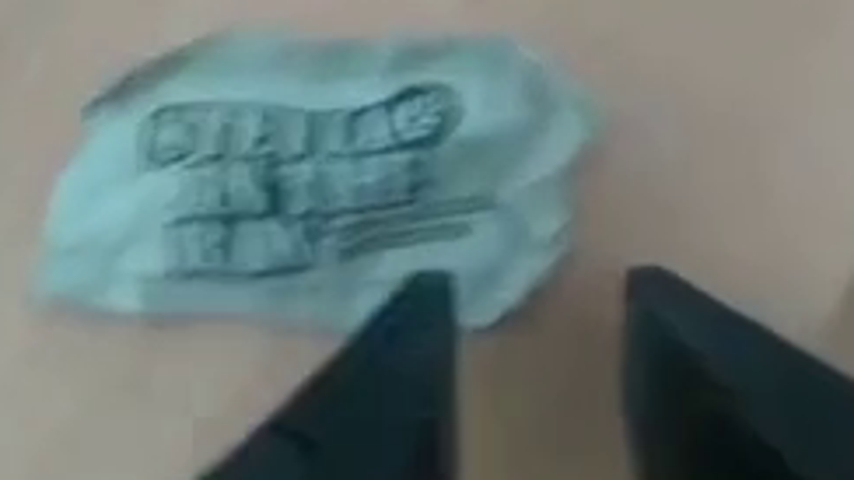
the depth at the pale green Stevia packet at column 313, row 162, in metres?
0.114
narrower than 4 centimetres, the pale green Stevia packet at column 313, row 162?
Yes.
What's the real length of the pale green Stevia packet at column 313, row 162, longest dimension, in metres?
0.053
